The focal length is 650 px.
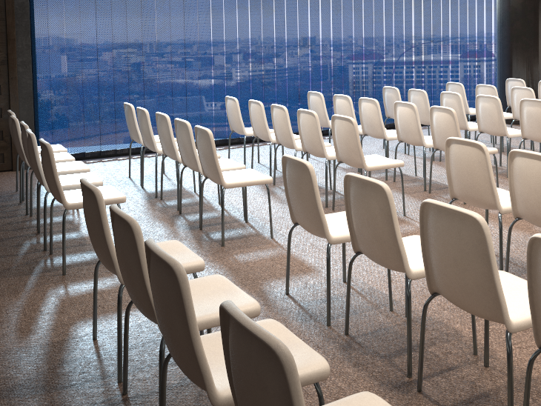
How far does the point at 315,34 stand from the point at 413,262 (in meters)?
7.24

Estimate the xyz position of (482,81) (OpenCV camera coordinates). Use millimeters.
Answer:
(3891, -2198, 11657)

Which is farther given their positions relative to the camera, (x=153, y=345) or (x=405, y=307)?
(x=405, y=307)

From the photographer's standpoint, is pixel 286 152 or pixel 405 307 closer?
pixel 405 307

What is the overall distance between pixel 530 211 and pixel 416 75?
7.51 metres

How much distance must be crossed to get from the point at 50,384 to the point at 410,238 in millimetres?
1915

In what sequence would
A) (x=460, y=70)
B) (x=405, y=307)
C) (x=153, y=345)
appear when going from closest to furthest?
(x=153, y=345), (x=405, y=307), (x=460, y=70)

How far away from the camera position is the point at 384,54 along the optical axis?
423 inches

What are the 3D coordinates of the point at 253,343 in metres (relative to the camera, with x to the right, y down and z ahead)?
(-0.04, 0.32, 1.61)

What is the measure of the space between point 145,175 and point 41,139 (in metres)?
3.20

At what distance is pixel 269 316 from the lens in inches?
152

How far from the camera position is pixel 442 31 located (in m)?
11.0

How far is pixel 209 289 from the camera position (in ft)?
9.89

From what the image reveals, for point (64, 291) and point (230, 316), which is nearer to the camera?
point (230, 316)

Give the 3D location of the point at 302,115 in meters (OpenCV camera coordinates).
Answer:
(0.31, -0.83, 6.17)

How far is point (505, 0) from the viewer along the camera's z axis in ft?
35.5

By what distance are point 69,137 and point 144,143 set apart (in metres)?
2.08

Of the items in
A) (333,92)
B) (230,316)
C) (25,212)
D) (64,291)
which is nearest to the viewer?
(230,316)

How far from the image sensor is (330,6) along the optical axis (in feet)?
32.7

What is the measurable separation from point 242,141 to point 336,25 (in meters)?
2.40

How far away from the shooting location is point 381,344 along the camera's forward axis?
3.50 metres

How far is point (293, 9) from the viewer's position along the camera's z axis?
9662 mm

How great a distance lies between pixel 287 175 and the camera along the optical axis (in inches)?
149
